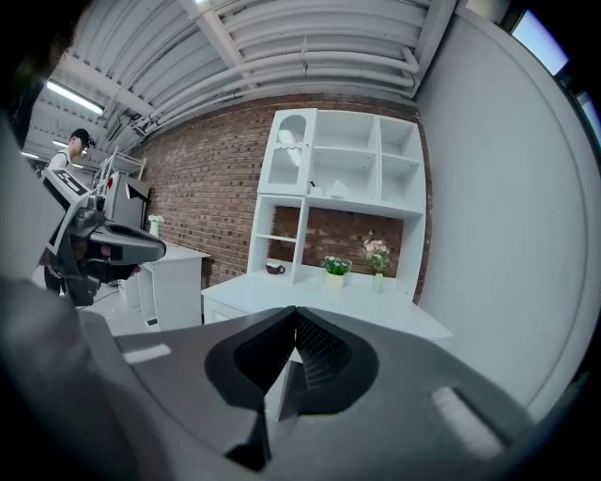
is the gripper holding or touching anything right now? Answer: No, the gripper doesn't appear to be holding anything.
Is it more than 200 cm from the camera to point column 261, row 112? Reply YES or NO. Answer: NO
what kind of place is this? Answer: Indoor room with a brick wall and white furniture
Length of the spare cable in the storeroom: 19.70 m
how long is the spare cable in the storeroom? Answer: The spare cable in the storeroom is 19.70 m long.
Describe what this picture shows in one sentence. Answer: A fisheye wrist view over a gripper shows a white desk with a hutch and potted flowers against a brick wall, with another robotic device and a person in a dark cap off to the left.
